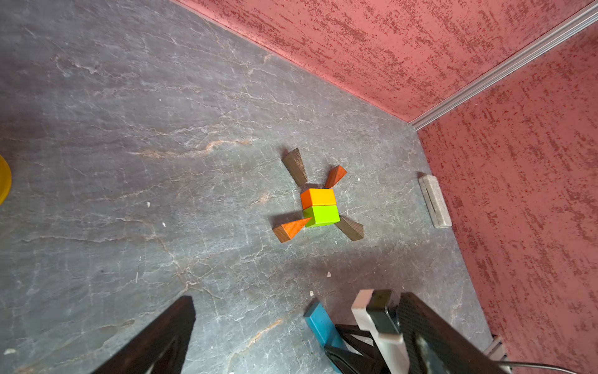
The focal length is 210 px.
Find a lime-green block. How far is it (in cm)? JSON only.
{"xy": [325, 213], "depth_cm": 37.3}
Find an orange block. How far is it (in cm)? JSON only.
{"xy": [285, 231], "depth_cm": 31.6}
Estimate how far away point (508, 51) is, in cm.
64.5
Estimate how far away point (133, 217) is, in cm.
24.1
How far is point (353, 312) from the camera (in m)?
0.238
